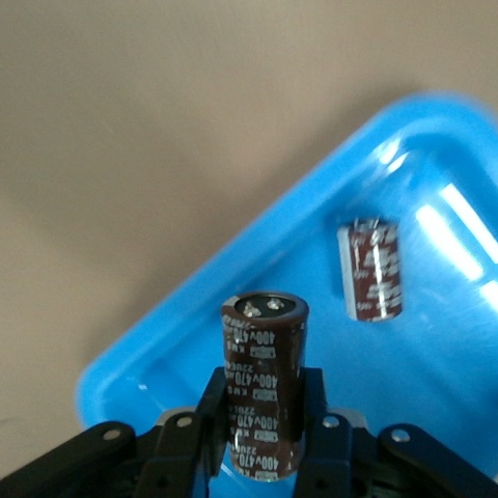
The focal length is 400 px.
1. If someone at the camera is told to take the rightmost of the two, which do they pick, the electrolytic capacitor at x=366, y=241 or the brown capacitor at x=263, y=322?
The electrolytic capacitor
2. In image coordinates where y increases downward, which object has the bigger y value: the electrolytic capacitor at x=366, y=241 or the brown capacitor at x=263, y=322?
The brown capacitor
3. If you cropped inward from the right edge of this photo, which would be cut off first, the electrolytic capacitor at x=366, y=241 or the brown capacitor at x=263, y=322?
The electrolytic capacitor
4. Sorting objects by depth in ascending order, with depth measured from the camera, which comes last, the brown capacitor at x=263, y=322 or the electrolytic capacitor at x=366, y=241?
The electrolytic capacitor
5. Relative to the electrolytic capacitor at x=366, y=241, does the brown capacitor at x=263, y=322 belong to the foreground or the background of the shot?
The foreground
